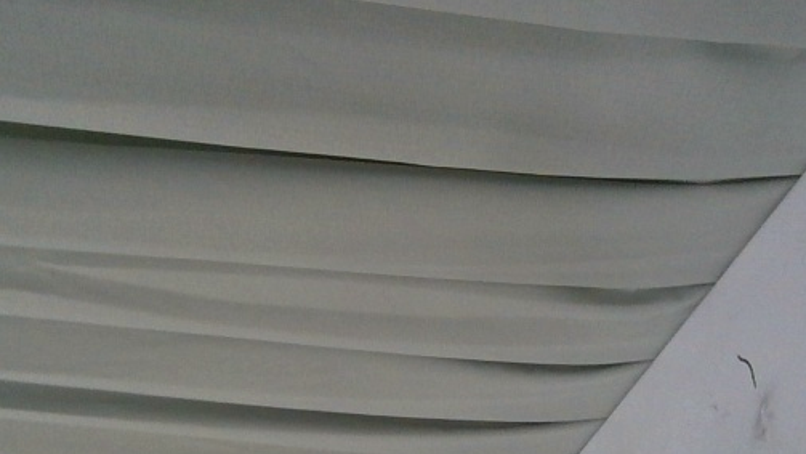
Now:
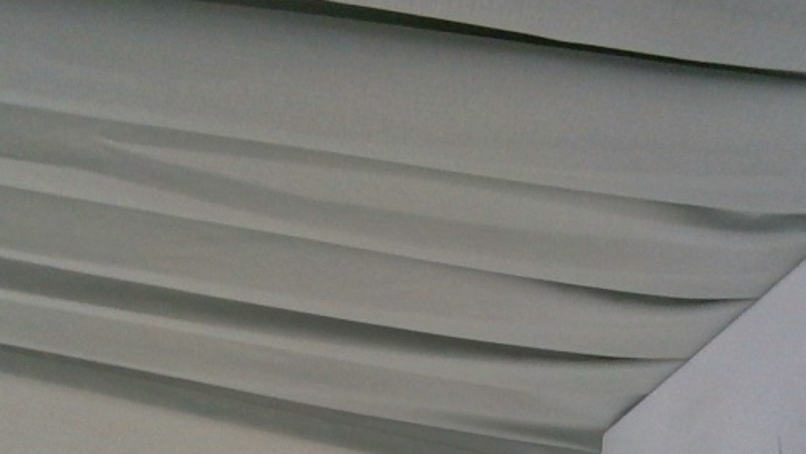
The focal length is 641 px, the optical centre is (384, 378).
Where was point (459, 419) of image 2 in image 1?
out of view
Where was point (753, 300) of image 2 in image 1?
[649, 362]
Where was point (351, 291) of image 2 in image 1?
[287, 381]
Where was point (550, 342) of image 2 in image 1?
[477, 413]
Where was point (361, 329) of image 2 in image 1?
[301, 415]
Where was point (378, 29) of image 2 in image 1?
[277, 164]
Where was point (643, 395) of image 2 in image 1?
out of view
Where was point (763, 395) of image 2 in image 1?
[666, 447]
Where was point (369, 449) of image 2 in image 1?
out of view
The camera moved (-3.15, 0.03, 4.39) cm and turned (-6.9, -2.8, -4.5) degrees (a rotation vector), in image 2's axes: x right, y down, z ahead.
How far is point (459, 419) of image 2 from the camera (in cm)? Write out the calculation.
Match in image 1: out of view, so can't triangulate
Estimated depth ≈ 84.3 cm
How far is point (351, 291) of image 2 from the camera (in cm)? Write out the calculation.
Match in image 1: (287, 381)
Lens distortion: small
With the camera's turn undone = (287, 381) rotated by (6.9, 2.8, 4.5) degrees = (321, 297)
Parallax in x = 321 - 351 = -30 px
Pixels from centre = 321 - 384 = -63 px
Depth = (focal length × move right - pixels from centre × move ahead) / parallax = (641 × (-3.15) - (-63) × 4.39) / (-30) = (-2019.15 - (-276.57)) / (-30) = -1742.58 / (-30) = 58.1 cm
